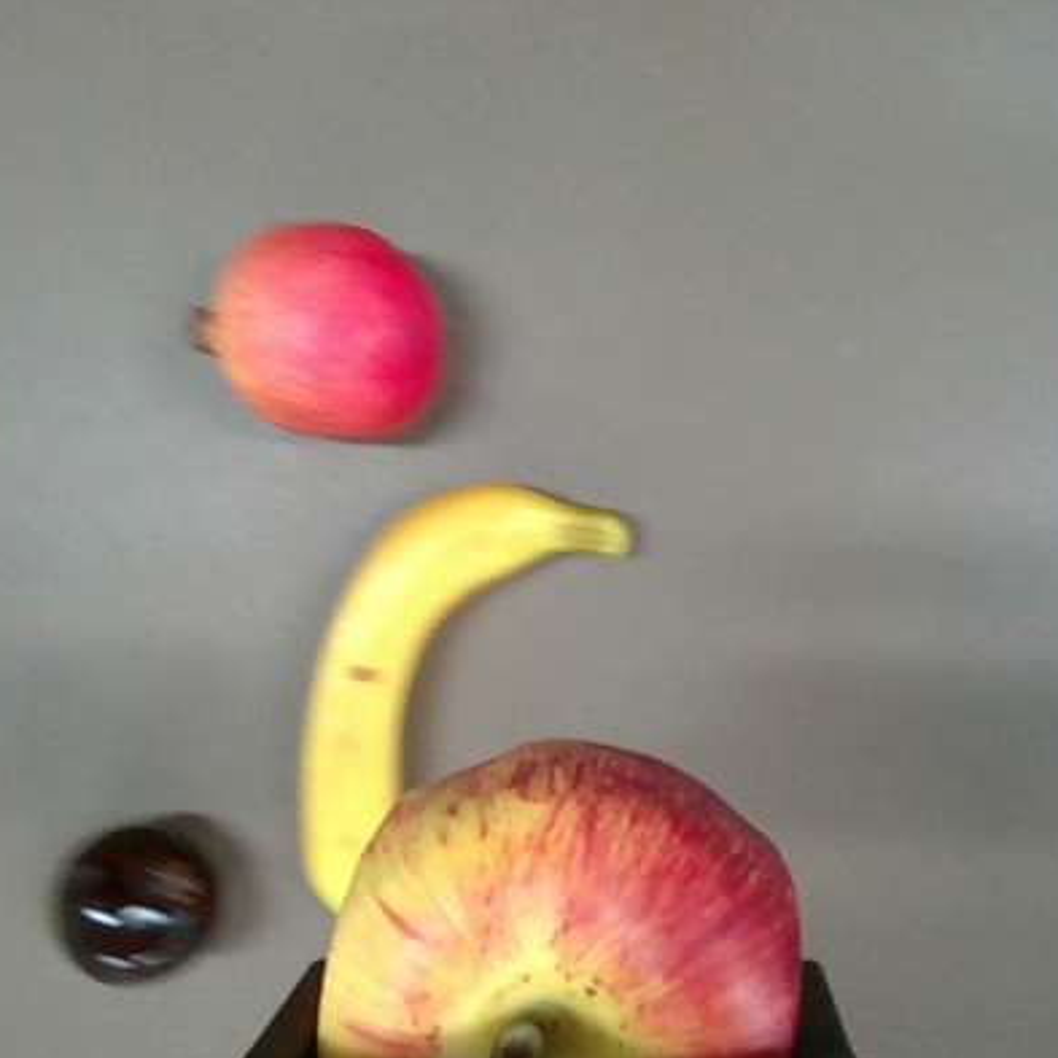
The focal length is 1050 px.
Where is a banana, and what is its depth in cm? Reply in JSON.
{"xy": [467, 537], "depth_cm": 38.6}
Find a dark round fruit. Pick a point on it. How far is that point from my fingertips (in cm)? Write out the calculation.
Where the fingertips would meet: at (562, 1044), depth ≈ 16.4 cm
Dark round fruit: at (138, 900), depth ≈ 38.4 cm
Forward = object depth - fingertip depth = 38.4 - 16.4 = 22.0 cm
Right of the fingertips ≈ -17.0 cm
Down from the fingertips ≈ 3.1 cm
Straight-line distance = sqrt(forward^2 + right^2 + down^2) = sqrt(22.0^2 + (-17.0)^2 + 3.1^2) = 28.0 cm
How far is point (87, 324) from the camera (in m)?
0.41
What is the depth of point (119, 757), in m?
0.42
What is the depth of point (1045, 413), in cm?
41.8
